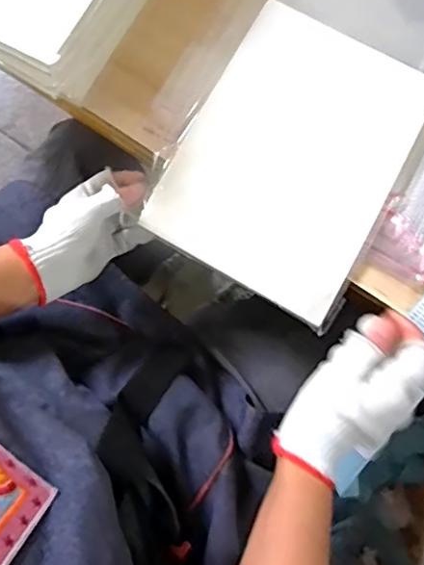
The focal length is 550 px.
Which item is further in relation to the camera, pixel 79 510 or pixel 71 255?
pixel 71 255

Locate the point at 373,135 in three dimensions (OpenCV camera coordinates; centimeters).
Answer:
(15.2, -13.9, 50.9)

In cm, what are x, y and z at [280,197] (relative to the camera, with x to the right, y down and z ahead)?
(6.4, -8.1, 51.3)

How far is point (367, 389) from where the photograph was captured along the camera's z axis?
17.28 inches

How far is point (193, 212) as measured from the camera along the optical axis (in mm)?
504

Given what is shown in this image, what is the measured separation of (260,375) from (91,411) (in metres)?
0.18

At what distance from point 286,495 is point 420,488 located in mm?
883

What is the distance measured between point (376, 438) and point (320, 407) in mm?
45

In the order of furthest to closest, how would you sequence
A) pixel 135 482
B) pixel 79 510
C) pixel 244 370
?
1. pixel 244 370
2. pixel 135 482
3. pixel 79 510

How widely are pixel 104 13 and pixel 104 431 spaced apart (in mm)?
357

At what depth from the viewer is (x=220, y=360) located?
1.922 ft

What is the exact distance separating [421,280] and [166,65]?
314 millimetres

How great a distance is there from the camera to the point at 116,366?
0.52 meters

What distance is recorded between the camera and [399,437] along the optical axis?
4.025 ft

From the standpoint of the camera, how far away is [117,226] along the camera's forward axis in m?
0.55

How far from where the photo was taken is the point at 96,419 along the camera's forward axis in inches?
17.75

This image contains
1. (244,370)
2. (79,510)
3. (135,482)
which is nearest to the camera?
(79,510)

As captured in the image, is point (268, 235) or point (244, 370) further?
point (244, 370)

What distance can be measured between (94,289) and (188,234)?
5.67 inches

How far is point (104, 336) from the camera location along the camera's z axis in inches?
21.36

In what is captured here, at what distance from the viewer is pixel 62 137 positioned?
0.61 metres

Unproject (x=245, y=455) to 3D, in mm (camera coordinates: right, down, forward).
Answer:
(29, 150, 516)

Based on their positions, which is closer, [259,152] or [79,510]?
[79,510]
